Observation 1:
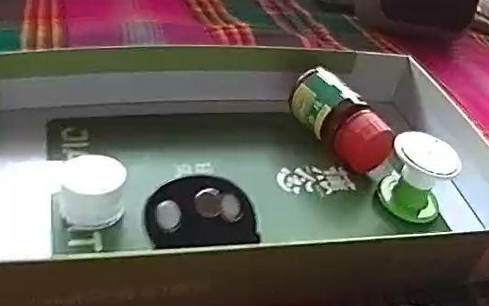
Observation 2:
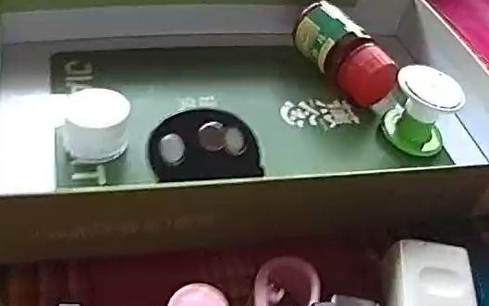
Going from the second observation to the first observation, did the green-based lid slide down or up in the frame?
Down
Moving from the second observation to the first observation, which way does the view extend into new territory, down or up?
Up
